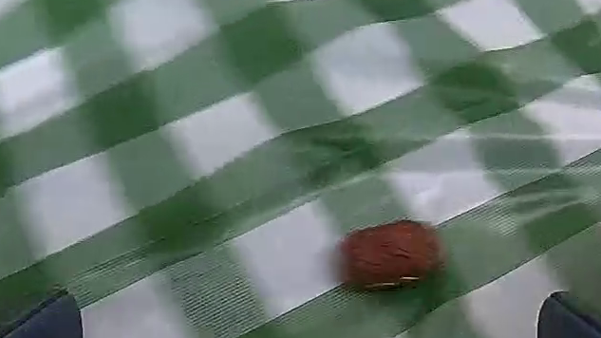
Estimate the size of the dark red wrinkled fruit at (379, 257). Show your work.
Actual size ~ 3.6 cm
Edge pixels: (336, 265), (442, 246)
Size in pixels = sqrt((442 - 336)**2 + (265 - 246)**2) = 108 px
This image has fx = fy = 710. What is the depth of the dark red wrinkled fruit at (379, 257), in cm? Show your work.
Depth = focal length * actual size / size in pixels = 710 * 3.6 / 108 = 23.7 cm
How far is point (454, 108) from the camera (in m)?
0.27
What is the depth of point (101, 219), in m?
0.24
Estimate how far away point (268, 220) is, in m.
0.24
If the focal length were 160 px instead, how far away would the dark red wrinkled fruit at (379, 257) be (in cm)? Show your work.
Depth = focal length * actual size / size in pixels = 160 * 3.6 / 108 = 5.3 cm
